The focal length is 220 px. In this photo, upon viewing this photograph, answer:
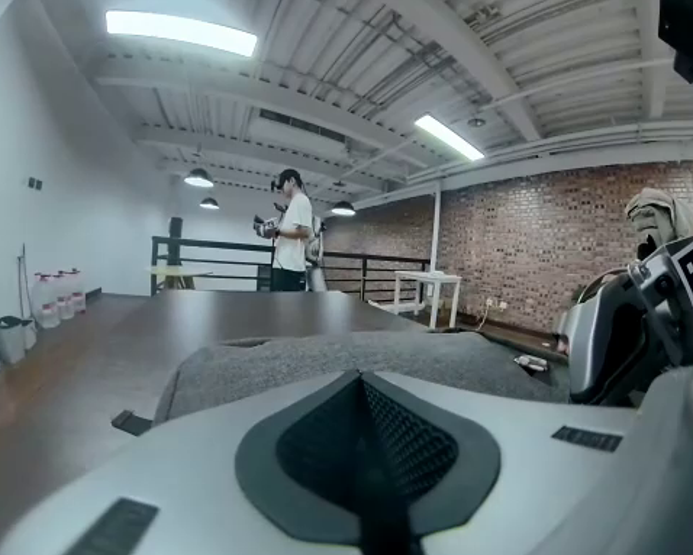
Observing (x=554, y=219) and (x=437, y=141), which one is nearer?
(x=554, y=219)

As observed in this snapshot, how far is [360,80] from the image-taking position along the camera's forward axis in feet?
6.911

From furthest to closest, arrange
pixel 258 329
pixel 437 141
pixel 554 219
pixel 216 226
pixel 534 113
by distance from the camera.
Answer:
pixel 216 226 → pixel 437 141 → pixel 554 219 → pixel 534 113 → pixel 258 329

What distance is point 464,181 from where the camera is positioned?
147.29 inches

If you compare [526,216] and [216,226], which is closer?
[526,216]

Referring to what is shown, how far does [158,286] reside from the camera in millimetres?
2197

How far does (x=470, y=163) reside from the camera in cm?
332.2

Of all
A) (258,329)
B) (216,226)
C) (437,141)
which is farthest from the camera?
(216,226)

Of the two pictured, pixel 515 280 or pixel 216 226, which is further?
pixel 216 226

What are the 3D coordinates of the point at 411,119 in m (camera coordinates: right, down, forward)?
(1.004, -2.485, 2.832)

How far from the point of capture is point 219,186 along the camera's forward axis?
5.015 m

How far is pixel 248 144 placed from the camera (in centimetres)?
388.8

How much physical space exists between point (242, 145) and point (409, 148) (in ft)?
11.085

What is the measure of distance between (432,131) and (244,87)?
7.993 feet

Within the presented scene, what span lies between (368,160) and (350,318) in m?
3.950

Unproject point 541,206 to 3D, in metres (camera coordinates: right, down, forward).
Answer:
(3.081, -1.068, 2.596)

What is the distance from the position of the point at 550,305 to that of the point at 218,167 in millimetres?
7591

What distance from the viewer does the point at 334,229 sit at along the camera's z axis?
715.0 cm

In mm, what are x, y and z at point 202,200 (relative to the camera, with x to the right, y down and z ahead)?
(-3732, -1900, 4854)

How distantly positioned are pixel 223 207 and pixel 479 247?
6019 mm

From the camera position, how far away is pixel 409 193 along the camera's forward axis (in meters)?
4.903

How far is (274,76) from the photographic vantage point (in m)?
2.057

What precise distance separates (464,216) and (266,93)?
3964 mm
